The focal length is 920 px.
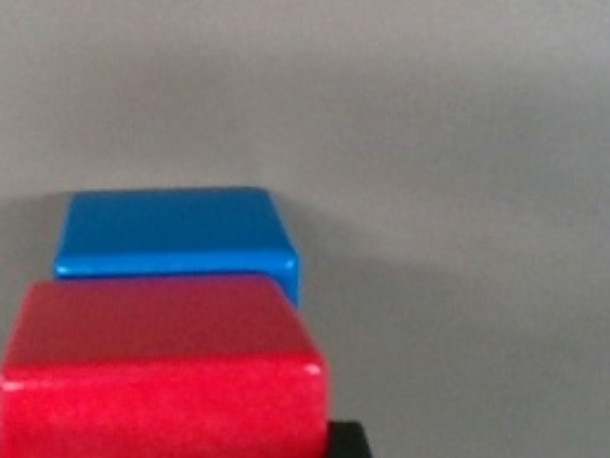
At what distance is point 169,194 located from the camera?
219 millimetres

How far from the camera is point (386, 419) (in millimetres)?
254

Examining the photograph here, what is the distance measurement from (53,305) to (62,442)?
3.2cm

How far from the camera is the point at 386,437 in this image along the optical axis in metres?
0.256

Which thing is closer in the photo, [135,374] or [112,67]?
[135,374]

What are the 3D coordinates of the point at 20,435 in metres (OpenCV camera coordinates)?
(-0.042, 0.031, 0.136)

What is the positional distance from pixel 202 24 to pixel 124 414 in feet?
0.347

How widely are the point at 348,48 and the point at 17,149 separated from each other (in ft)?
0.273

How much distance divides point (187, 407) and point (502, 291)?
0.423 feet

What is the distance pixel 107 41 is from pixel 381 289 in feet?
0.309

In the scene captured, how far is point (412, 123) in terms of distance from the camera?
229mm

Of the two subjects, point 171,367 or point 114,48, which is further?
point 114,48

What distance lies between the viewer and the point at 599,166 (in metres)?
0.241

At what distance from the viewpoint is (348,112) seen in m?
0.225

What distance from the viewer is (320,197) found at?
23.1 cm

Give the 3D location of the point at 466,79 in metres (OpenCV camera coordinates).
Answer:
(0.040, -0.037, 0.227)

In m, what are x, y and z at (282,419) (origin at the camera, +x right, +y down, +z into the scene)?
(-0.004, 0.028, 0.142)

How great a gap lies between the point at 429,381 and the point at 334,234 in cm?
5.0

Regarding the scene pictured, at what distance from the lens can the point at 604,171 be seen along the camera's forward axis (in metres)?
0.242

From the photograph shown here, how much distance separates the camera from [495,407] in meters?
0.259
